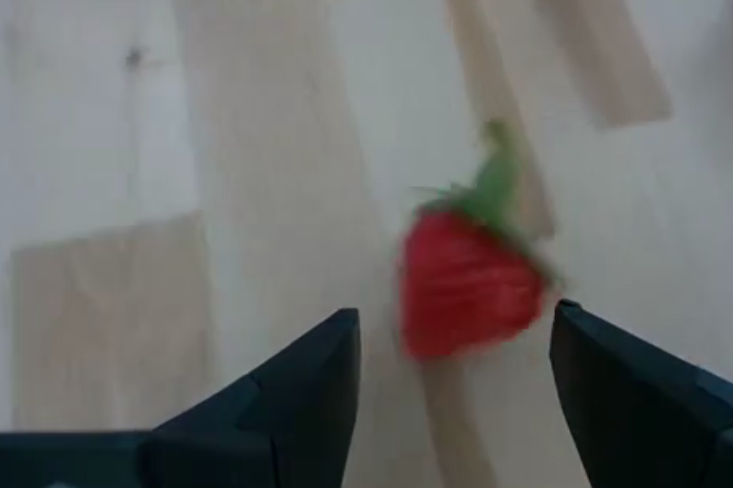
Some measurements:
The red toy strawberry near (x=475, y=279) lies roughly 1 cm from the fingertips.
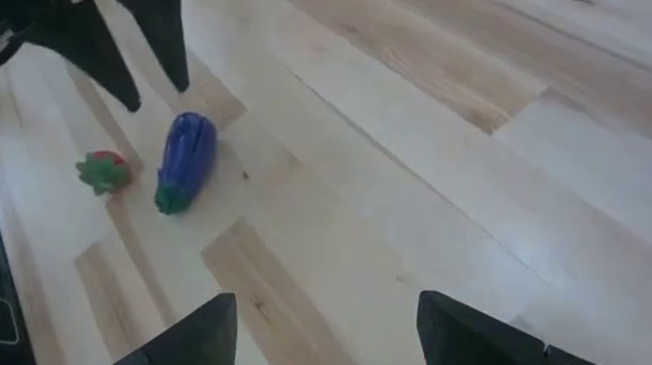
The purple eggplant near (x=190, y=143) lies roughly 22 cm from the fingertips.
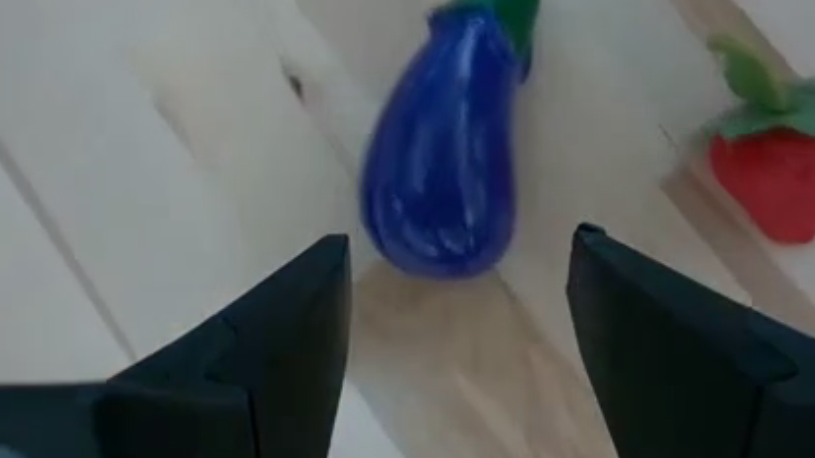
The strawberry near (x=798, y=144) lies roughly 8 cm from the fingertips.
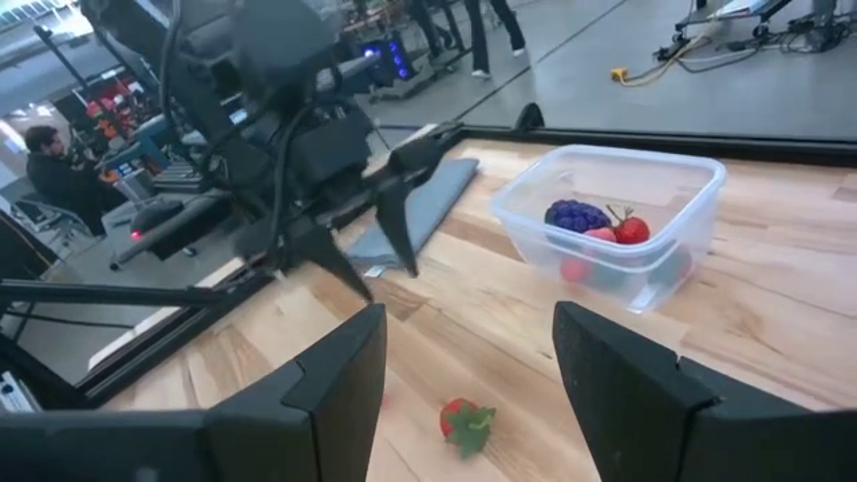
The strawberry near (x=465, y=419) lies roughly 24 cm from the fingertips.
